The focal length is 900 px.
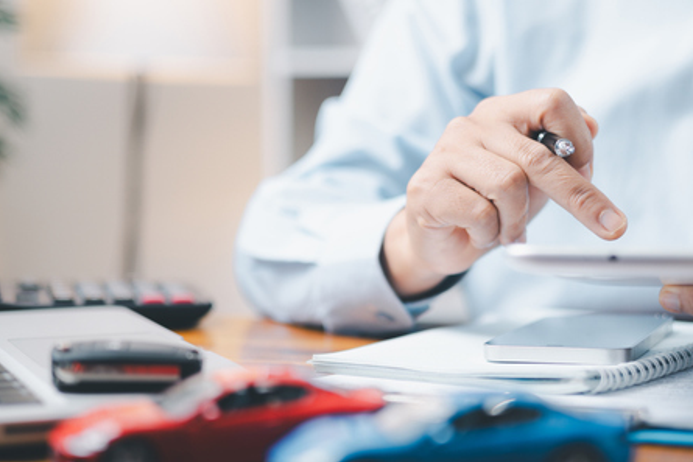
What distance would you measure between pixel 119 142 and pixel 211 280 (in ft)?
1.30

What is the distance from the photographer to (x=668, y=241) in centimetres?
91

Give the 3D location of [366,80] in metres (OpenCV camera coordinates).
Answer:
(0.03, -0.18, 1.11)

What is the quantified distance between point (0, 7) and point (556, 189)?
1.53 meters

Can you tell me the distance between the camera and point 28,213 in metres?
2.28

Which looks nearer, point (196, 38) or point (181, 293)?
point (181, 293)

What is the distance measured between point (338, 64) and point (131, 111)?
649 mm

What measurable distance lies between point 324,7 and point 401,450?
1.57 meters

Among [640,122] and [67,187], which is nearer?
[640,122]

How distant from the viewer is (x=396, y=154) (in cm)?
105

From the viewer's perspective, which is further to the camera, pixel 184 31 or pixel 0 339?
pixel 184 31

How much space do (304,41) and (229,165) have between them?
446 mm

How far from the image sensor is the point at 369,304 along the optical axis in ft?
2.74

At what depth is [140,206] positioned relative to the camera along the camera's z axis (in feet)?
7.22

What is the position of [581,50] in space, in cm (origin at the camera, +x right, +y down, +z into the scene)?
(26, -20, 99)

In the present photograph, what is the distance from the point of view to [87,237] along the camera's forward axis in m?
2.26

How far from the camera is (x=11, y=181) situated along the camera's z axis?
2.26 meters

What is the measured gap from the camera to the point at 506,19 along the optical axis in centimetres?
101

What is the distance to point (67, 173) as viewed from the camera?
7.35 ft

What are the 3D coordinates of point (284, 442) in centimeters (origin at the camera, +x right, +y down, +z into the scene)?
(-3, 9, 37)

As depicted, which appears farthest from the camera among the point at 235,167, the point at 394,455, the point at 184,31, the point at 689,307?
the point at 235,167

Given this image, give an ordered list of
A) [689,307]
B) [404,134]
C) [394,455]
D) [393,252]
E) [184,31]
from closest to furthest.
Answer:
[394,455], [689,307], [393,252], [404,134], [184,31]

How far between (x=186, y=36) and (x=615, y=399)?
1.36 m
